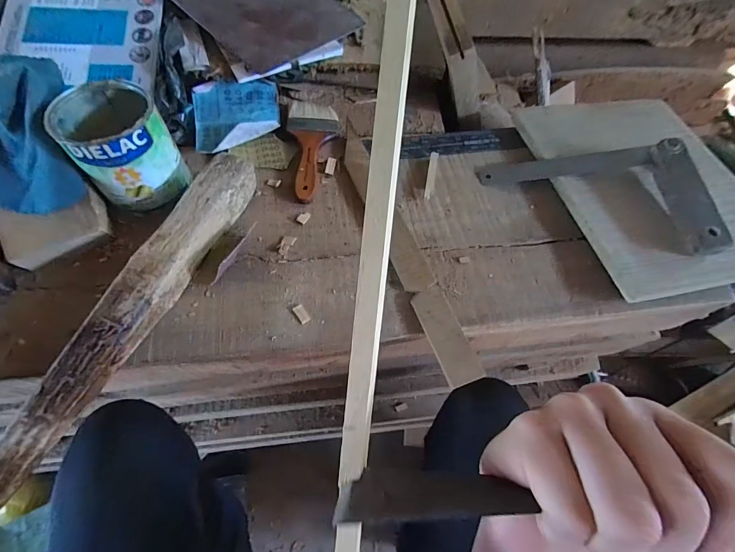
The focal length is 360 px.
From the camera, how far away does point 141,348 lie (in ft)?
1.199

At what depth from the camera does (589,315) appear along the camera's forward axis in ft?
1.300

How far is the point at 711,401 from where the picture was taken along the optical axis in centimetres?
67.9

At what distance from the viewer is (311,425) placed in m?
0.679

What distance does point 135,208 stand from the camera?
1.408 feet

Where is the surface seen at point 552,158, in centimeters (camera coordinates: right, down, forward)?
(24.7, -15.7, 48.4)

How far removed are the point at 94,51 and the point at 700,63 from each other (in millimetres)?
1383

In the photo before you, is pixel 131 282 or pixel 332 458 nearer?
pixel 131 282

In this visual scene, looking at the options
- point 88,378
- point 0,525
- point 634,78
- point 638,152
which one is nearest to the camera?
point 88,378

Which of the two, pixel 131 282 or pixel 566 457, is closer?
pixel 566 457

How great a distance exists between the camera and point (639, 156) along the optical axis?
0.467 meters

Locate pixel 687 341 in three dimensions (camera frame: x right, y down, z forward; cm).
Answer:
(68.3, 13.9, 77.1)

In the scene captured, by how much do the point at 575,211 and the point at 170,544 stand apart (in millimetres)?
572

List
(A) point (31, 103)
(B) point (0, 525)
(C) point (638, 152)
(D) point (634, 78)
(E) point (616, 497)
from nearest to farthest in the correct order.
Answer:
(E) point (616, 497) < (A) point (31, 103) < (C) point (638, 152) < (B) point (0, 525) < (D) point (634, 78)

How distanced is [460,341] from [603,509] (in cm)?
24.2

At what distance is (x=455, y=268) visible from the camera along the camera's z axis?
420mm

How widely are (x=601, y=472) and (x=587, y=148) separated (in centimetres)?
47.3

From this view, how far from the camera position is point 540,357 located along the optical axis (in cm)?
56.9

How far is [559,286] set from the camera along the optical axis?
41.4 cm

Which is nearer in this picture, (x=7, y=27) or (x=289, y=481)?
(x=7, y=27)

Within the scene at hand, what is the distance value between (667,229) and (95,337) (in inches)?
24.10

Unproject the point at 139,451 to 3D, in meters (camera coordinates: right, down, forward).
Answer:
(-0.244, 0.187, 0.387)

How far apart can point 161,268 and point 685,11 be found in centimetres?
125.1
